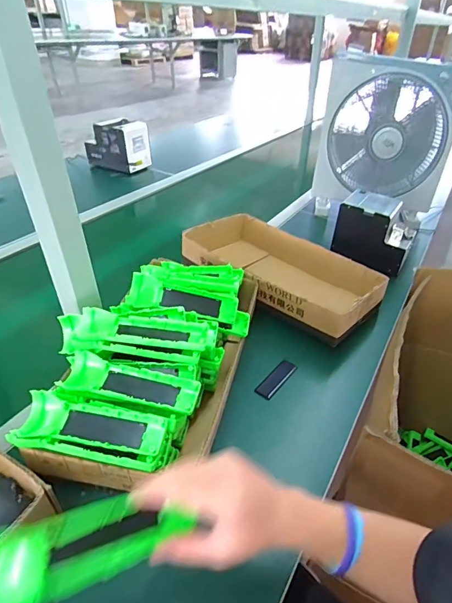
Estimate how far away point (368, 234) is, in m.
0.89
